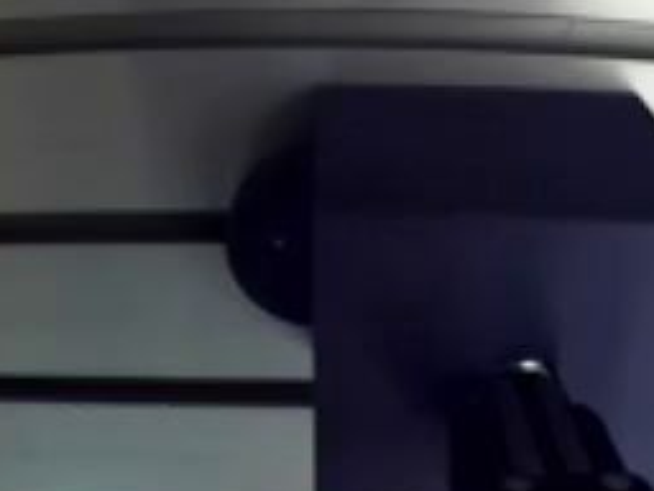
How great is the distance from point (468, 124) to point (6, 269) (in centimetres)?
12.6

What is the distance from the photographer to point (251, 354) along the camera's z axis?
0.848 ft

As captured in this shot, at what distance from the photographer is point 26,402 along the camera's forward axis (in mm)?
268

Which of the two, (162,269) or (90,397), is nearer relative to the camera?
(162,269)

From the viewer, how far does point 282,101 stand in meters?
0.226

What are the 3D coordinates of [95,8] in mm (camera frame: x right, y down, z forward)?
(-52, -54, 215)

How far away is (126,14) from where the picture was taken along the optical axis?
0.732 feet

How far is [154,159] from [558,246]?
0.108 meters

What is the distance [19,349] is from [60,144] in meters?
0.062

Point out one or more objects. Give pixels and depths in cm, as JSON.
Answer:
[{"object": "dark blue block", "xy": [509, 251], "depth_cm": 16.5}, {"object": "dark bolt", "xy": [540, 425], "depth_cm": 15.3}]

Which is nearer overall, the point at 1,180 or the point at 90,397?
the point at 1,180

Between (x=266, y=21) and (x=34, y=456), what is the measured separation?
0.145 metres

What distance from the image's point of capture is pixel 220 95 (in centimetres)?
22.5

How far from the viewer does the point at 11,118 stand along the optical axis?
228 mm

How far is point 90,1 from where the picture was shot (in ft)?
0.701

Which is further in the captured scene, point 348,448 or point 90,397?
point 90,397

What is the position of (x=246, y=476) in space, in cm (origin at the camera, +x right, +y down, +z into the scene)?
(-2.3, 6.7, 27.8)

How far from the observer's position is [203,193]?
0.776ft
